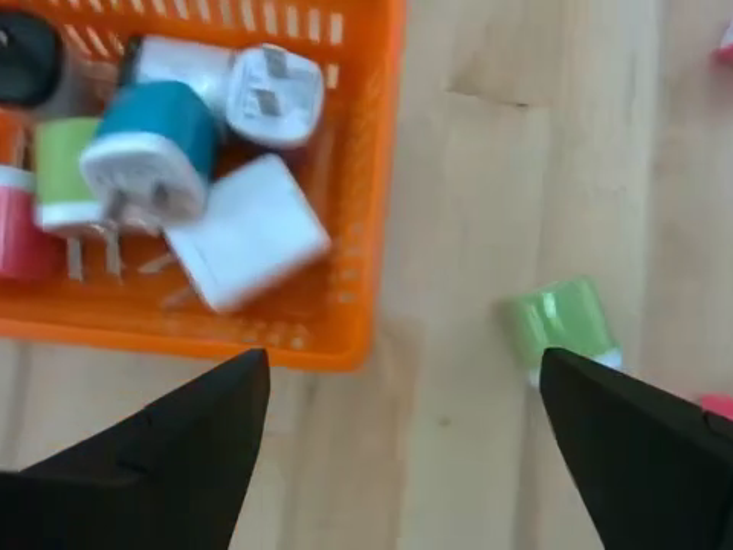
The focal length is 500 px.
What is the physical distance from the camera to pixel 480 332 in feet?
0.62

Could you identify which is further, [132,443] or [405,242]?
[405,242]

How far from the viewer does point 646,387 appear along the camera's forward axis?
0.08m

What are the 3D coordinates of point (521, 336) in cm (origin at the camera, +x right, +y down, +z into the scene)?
(5.5, 2.2, 17.5)

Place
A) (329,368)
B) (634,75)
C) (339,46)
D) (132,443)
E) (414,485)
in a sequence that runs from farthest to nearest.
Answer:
(634,75)
(414,485)
(339,46)
(329,368)
(132,443)

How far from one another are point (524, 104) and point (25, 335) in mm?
189

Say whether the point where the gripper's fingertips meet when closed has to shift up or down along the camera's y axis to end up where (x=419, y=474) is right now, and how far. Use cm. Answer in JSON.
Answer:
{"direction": "down", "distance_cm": 5.4}

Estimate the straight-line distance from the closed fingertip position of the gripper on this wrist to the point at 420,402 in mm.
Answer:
82

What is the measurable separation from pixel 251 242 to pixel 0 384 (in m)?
0.11

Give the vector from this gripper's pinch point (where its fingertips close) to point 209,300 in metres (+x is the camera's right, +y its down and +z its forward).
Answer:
(-0.058, -0.012, 0.043)

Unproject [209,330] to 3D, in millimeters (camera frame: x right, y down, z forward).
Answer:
(-47, 17, 150)

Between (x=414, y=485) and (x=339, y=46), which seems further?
(x=414, y=485)

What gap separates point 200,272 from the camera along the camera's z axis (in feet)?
0.49

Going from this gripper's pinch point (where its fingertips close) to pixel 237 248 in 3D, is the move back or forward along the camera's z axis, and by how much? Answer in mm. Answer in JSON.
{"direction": "forward", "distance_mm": 44}

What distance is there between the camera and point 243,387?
0.09 meters

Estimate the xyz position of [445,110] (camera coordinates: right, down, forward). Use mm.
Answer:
(31, -65, 197)

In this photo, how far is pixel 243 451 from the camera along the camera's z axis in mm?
89

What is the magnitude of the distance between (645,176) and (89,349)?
22.6 cm

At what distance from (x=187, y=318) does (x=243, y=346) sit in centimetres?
4.5

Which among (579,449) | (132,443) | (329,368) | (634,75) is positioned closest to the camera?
(132,443)

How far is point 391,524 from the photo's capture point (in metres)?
0.18

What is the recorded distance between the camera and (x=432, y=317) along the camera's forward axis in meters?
0.19

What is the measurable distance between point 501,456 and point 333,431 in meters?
0.06

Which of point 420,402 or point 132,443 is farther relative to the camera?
point 420,402

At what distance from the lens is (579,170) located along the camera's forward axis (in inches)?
7.87

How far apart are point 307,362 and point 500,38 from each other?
157 mm

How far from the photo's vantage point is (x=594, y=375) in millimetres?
89
